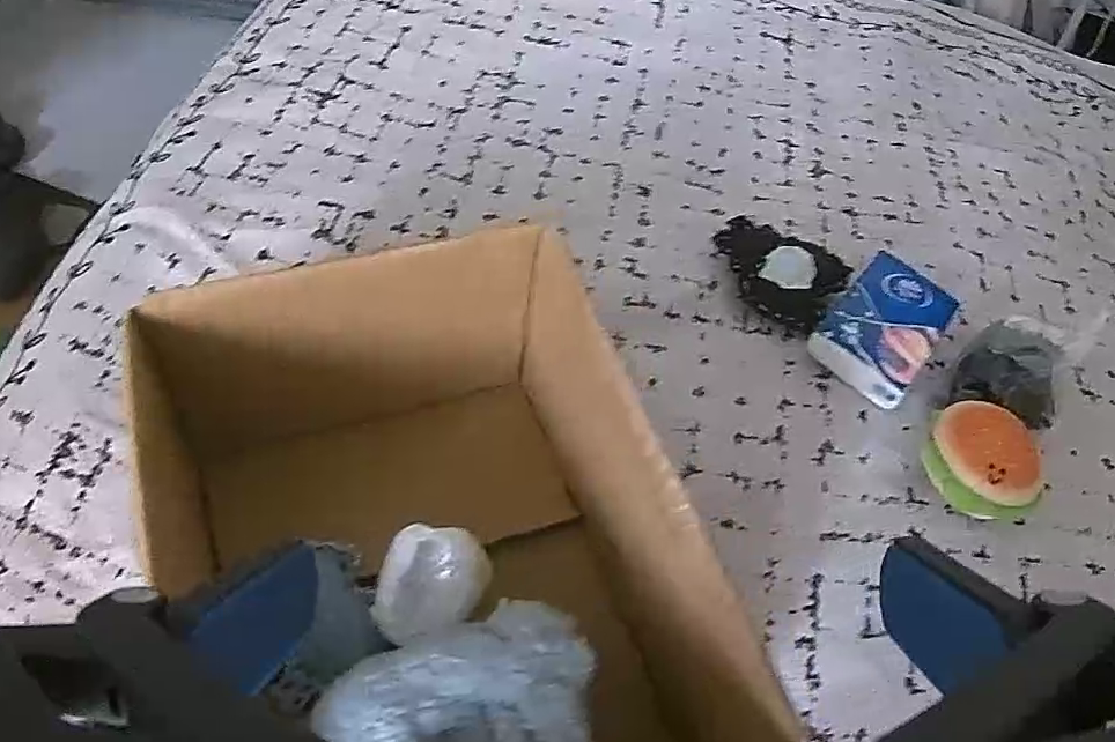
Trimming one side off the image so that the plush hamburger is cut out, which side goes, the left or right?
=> right
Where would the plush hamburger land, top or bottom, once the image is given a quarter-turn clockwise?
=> bottom
